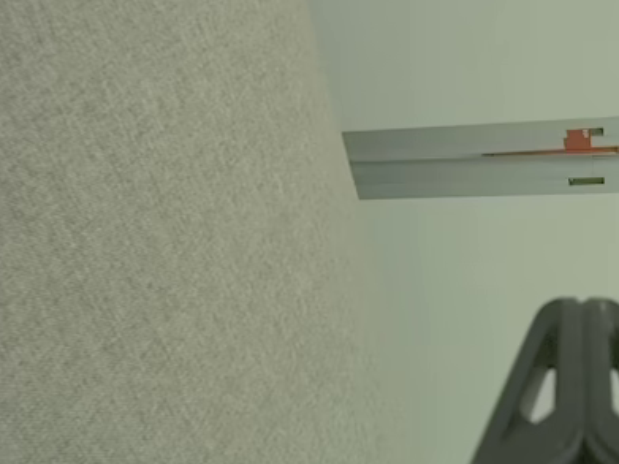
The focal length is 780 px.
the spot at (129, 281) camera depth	251 mm.
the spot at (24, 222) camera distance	218 mm.
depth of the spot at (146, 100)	264 mm.
